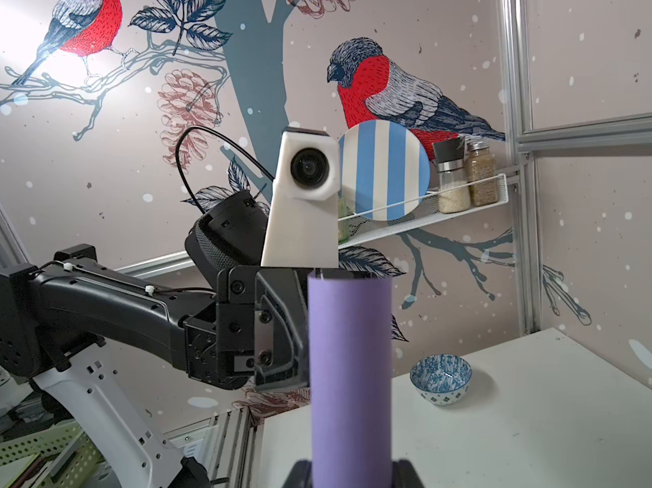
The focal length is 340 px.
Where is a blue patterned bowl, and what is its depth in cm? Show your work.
Location: (441, 374)
Edges: (420, 393), (466, 361)
Size in pixels = √((466 - 420)² + (393 - 361)²) = 56 px
Actual size ≈ 11.2 cm
Distance from the camera = focal length × actual size / size in pixels = 340 × 11.2 / 56 = 68.0 cm
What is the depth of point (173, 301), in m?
0.329
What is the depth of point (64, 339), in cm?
37.6
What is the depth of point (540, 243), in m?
0.796
